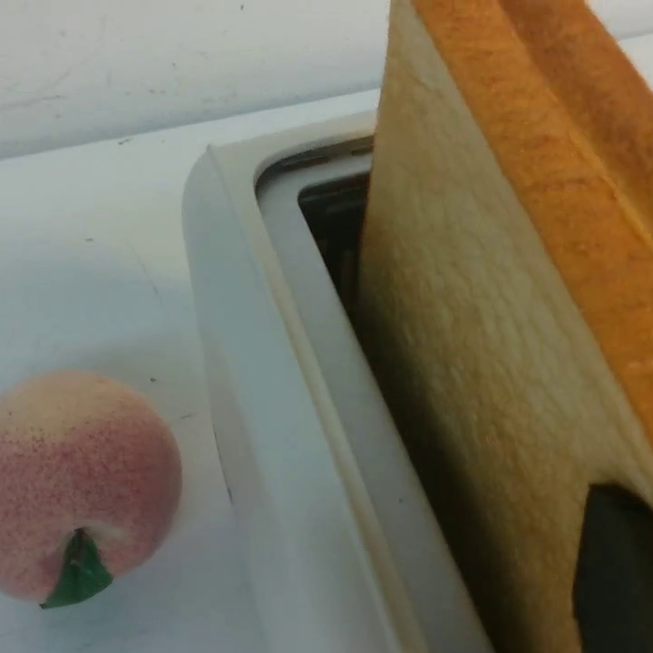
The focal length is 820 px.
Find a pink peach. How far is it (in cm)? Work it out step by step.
Location: (65, 486)
Edges: (3, 394), (121, 574)
Size in pixels = √((121 - 3)² + (574 - 394)²) = 215 px
Physical size ≈ 7.5 cm
Distance = focal length × physical size / size in pixels = 820 × 7.5 / 215 = 28.6 cm
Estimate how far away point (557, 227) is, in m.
0.12
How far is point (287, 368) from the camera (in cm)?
17.8
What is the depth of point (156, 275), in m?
0.41
